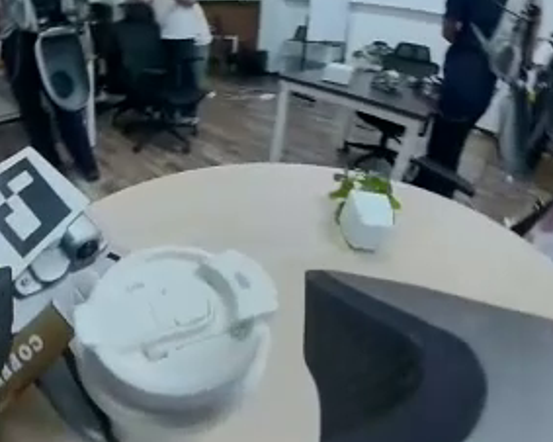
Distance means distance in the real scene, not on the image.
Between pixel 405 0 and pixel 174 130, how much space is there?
3874 mm

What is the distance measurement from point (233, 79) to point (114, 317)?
5.132m

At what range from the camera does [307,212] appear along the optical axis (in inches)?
22.45

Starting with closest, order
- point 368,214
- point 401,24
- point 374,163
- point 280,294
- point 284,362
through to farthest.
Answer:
point 284,362 → point 280,294 → point 368,214 → point 374,163 → point 401,24

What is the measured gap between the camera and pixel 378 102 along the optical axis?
1412mm

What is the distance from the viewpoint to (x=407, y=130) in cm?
141.0

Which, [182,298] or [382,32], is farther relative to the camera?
[382,32]

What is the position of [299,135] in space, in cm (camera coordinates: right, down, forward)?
(26.3, -83.7, 304.2)

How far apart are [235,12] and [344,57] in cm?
207.7

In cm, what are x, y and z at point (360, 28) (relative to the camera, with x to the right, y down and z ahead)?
(151.3, -279.3, 417.2)

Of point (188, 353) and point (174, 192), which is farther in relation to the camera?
point (174, 192)

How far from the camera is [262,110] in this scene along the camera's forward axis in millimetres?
3505

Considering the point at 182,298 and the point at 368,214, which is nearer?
the point at 182,298

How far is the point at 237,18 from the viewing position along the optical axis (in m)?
4.533

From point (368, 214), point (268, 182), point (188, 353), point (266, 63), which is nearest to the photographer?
point (188, 353)

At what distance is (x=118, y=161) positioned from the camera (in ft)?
6.364

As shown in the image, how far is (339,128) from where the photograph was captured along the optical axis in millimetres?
3400

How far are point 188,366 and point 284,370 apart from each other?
249 mm

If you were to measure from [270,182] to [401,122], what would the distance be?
105.3 centimetres

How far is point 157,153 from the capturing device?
2161 millimetres

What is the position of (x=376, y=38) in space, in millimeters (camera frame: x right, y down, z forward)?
(1707, -2582, 4153)

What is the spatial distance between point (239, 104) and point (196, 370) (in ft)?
12.436

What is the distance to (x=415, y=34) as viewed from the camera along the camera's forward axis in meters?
3.862
